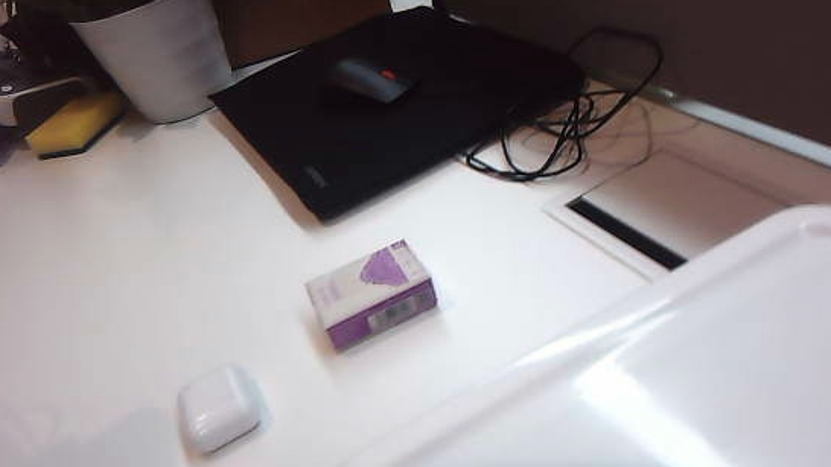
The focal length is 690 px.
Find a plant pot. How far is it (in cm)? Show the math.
Location: (160, 49)
Endpoints: (139, 8), (180, 119)
Apparent size = √((180 - 139)² + (119 - 8)²) = 118 px
Real size ≈ 13.2 cm
Distance from the camera = focal length × real size / apparent size = 690 × 13.2 / 118 = 77.2 cm
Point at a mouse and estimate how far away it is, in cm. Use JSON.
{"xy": [359, 76], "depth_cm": 67.3}
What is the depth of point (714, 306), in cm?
18.0
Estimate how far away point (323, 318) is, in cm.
43.5
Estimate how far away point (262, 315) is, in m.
0.50
